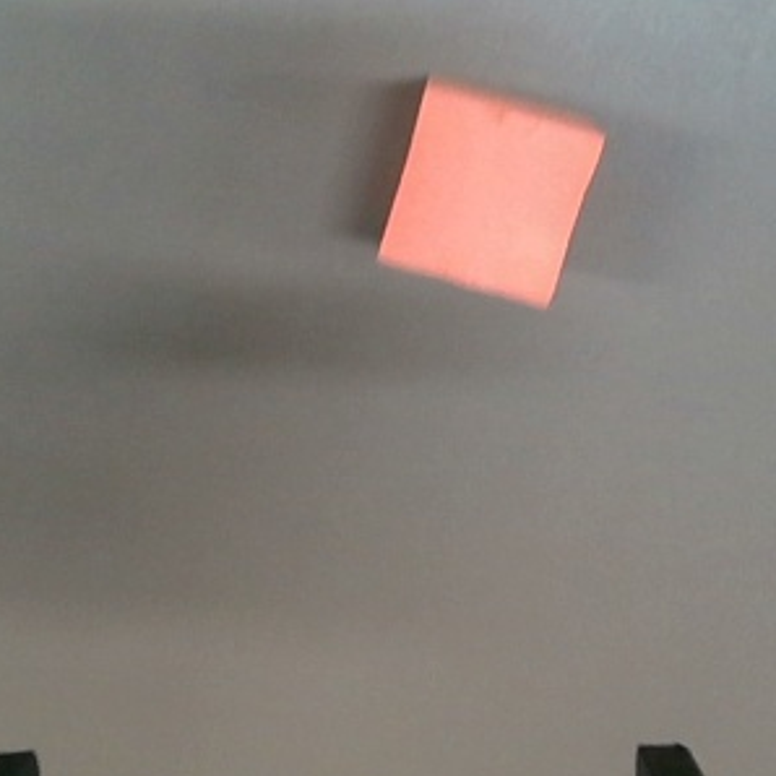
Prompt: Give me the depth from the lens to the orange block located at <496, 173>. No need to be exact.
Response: Estimated at 34 cm.

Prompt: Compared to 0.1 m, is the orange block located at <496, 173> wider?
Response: no

